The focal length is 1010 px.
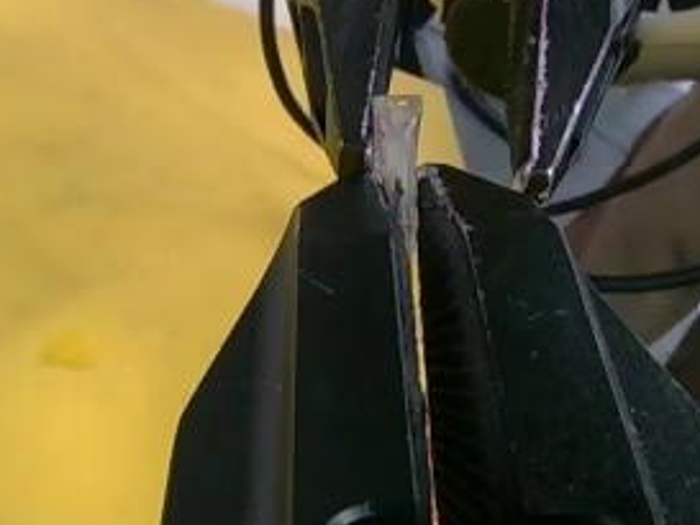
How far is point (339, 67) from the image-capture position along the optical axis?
0.353 ft

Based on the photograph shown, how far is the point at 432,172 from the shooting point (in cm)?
9.2

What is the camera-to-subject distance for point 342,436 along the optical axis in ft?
0.207

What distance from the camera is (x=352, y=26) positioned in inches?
4.39

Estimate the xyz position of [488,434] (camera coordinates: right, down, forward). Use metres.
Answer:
(0.008, 0.010, 0.065)

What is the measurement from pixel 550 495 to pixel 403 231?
2.8 centimetres

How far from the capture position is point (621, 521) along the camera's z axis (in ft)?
0.199

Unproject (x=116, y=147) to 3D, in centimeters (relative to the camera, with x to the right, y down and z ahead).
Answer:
(-8.3, -4.1, 35.3)

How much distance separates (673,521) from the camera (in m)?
0.061

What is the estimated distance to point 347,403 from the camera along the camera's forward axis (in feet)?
0.212

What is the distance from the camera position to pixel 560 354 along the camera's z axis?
6.8 centimetres

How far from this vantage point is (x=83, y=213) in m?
0.323

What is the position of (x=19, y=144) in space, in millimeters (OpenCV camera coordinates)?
(-110, -39, 329)
